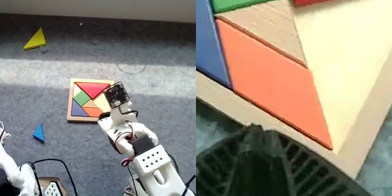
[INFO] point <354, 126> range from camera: 0.191 m
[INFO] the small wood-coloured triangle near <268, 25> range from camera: 0.197 m
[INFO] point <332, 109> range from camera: 0.196 m
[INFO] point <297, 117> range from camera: 0.189 m
